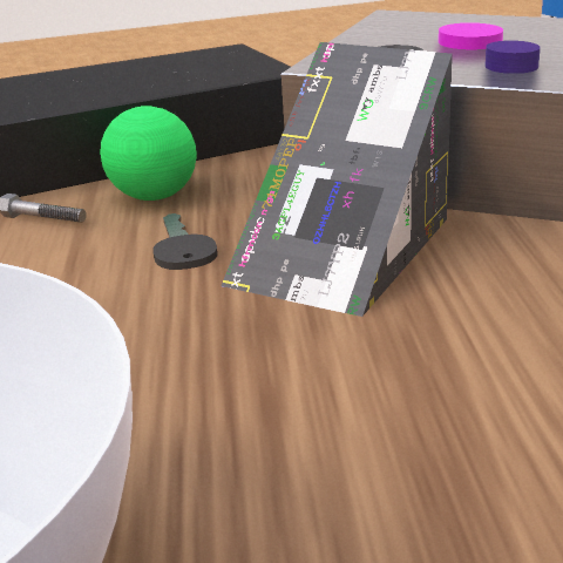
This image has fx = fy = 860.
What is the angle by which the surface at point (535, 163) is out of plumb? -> Approximately 0°.
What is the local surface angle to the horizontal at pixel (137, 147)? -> Approximately 63°.
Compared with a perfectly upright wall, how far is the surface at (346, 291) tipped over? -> Approximately 51°.
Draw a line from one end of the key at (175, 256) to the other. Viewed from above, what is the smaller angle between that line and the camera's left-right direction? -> Approximately 75°.
